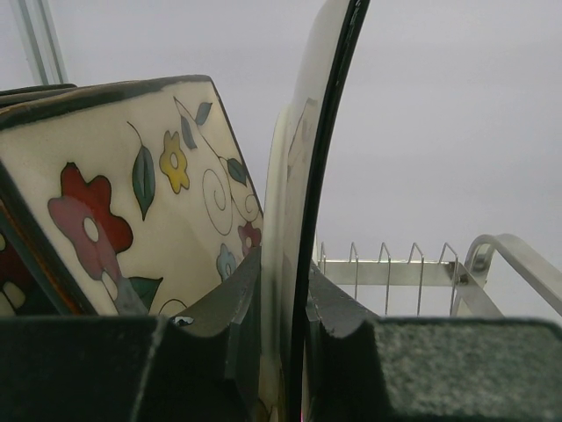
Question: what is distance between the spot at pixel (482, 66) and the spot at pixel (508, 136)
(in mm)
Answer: My estimate is 110 mm.

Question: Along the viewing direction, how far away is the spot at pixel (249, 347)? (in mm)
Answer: I'd estimate 86 mm.

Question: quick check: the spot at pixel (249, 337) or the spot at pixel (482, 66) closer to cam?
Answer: Looks like the spot at pixel (249, 337).

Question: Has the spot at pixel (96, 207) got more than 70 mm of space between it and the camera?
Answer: Yes

